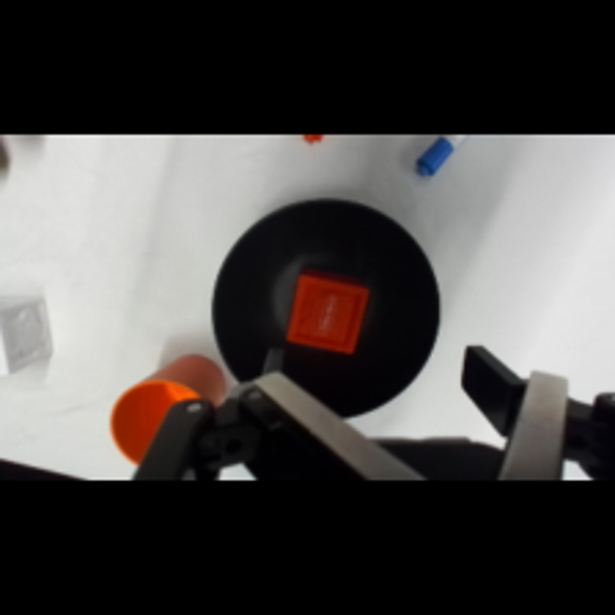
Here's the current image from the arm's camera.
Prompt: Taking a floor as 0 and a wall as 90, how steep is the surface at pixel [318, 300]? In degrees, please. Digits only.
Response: 3

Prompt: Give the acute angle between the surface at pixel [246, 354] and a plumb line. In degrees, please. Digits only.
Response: 26

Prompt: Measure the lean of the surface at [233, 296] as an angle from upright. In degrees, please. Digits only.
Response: 27

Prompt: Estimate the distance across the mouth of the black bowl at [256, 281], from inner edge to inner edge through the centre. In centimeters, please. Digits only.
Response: 16

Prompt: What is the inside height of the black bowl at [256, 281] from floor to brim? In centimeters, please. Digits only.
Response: 6

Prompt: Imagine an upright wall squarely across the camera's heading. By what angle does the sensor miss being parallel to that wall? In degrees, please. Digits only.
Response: 78

